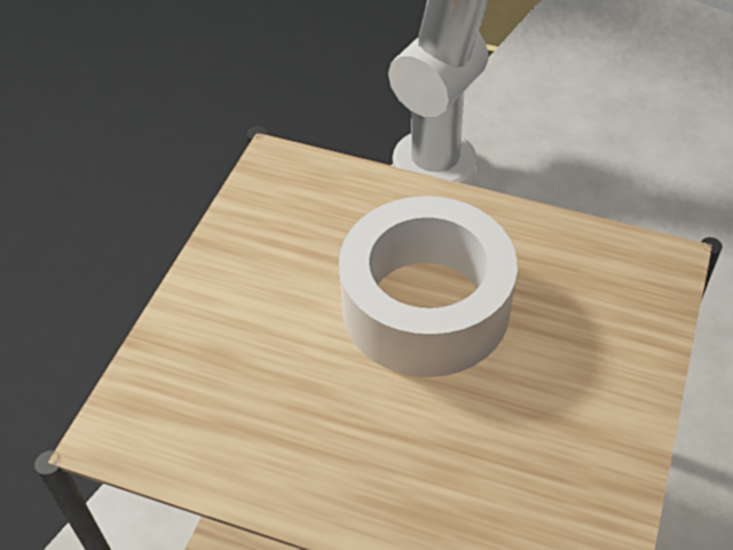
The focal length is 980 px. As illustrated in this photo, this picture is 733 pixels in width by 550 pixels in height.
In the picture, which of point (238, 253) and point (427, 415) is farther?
point (238, 253)

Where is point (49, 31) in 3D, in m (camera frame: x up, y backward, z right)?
(0.664, -2.722, -0.863)

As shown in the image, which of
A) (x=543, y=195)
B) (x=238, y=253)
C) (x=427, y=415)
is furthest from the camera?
(x=543, y=195)

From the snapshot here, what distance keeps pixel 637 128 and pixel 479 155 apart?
20.2 centimetres

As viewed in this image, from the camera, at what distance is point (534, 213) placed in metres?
0.715

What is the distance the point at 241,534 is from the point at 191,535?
0.141 ft

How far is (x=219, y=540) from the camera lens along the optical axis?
86.8 centimetres

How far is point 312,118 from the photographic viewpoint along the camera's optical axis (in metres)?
2.480

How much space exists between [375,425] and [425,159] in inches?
21.17

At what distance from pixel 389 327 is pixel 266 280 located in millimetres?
123

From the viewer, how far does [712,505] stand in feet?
2.886

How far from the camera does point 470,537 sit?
56.0 cm

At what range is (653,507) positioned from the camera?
568mm

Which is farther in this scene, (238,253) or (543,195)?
(543,195)

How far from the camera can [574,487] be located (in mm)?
577

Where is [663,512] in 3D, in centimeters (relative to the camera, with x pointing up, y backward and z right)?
(-21.4, -87.7, 26.8)

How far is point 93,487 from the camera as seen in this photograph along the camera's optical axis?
185.5 cm

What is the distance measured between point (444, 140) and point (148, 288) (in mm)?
1229

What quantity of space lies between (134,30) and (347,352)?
2.283m

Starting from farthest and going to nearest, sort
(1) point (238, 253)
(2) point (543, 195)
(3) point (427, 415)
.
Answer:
(2) point (543, 195) → (1) point (238, 253) → (3) point (427, 415)

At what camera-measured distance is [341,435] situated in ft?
1.980

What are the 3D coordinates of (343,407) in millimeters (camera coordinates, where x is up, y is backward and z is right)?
(-83, -616, -15)
